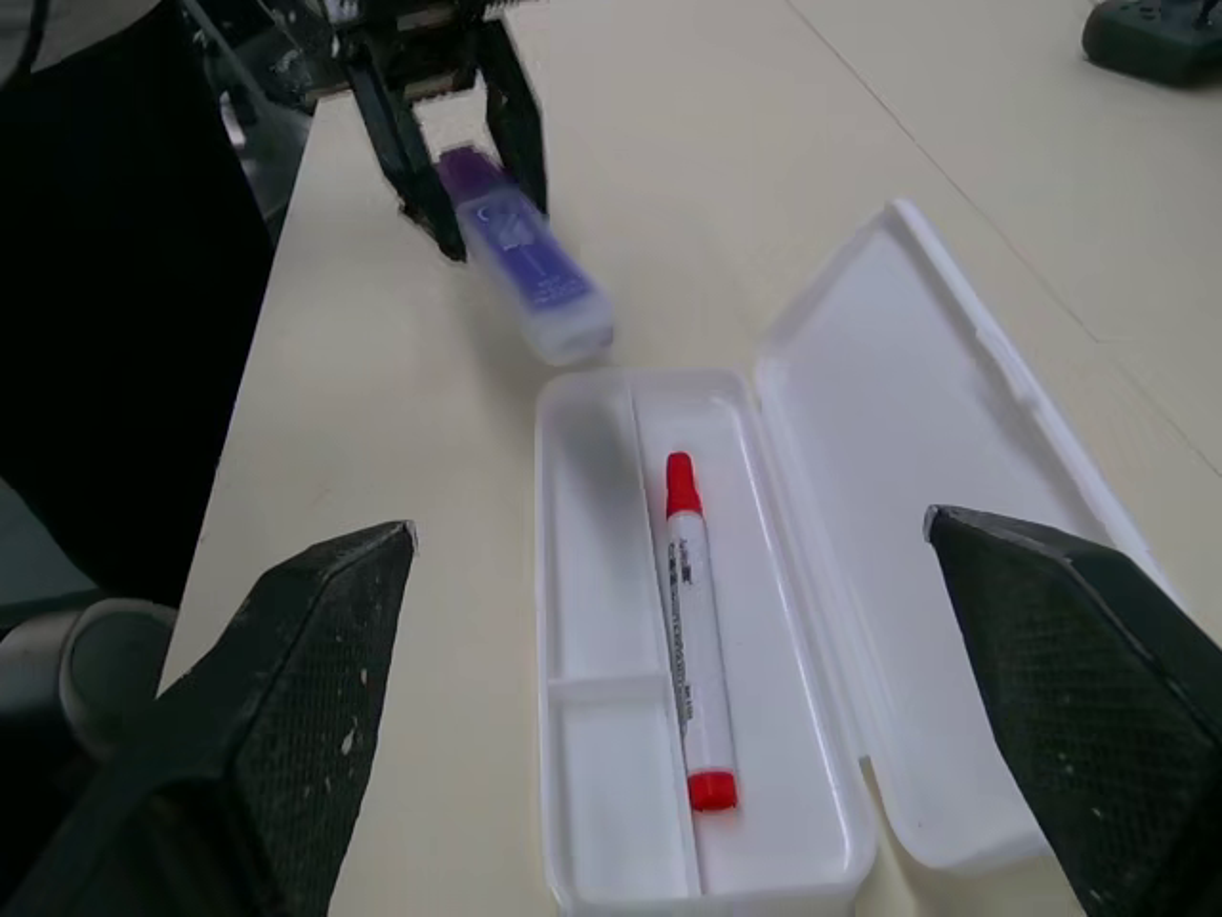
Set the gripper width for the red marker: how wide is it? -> The estimated width of the red marker is 15 mm.
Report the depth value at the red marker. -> The red marker has a depth from the camera of 229 mm.
